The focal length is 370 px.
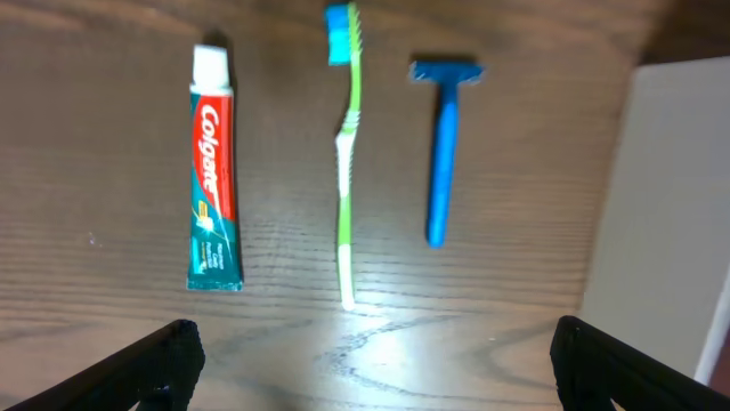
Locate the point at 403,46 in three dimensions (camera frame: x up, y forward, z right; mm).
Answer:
(93, 214, 20)

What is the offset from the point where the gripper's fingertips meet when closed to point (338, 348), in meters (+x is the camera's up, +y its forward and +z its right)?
(-0.070, 0.173, -0.021)

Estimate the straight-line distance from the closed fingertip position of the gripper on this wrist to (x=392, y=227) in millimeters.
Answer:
152

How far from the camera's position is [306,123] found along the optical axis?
0.221m

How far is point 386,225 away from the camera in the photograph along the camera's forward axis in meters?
0.244

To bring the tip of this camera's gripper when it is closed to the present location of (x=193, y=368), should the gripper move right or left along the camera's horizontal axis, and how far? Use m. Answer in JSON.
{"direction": "left", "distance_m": 0.044}

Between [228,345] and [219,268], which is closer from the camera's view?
[219,268]

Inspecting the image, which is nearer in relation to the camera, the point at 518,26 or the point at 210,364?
the point at 518,26

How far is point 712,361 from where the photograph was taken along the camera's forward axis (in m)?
0.187

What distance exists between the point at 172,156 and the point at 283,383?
0.176 meters

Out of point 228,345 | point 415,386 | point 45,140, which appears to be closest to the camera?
point 45,140

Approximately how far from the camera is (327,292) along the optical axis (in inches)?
10.01

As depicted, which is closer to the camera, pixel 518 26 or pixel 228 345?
pixel 518 26

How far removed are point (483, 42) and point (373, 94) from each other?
0.072 metres

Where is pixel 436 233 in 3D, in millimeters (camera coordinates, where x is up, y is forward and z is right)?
(-18, 245, 45)

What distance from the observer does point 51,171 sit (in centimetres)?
21.5

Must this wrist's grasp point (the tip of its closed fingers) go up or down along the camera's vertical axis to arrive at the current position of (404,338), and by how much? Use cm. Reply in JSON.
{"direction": "down", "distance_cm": 6.3}

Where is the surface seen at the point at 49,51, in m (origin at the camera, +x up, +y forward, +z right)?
(0.083, 0.198, -0.172)

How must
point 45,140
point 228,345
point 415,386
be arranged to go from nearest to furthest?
point 45,140, point 228,345, point 415,386

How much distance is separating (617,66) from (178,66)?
0.264 metres

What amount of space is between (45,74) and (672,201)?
0.356 metres

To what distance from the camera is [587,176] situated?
24.9 cm

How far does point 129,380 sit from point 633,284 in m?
0.272

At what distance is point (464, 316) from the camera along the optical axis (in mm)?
271

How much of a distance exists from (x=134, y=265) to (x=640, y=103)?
335 millimetres

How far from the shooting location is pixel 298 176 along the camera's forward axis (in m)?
0.230

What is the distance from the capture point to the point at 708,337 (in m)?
0.185
